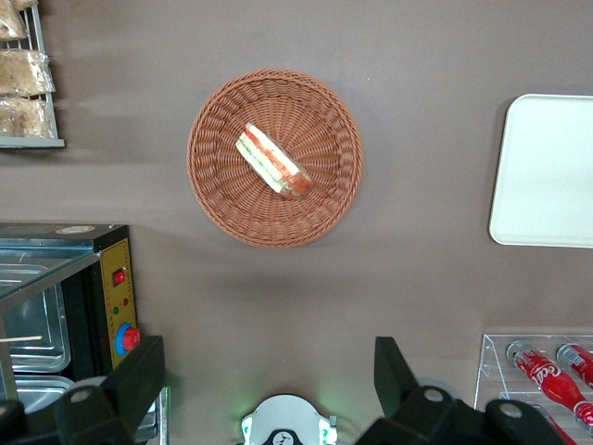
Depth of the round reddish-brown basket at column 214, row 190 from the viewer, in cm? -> 63.6
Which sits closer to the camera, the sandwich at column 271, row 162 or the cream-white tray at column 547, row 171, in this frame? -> sandwich
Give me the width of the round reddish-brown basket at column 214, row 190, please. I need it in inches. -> 11.4
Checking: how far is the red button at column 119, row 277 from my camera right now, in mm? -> 640
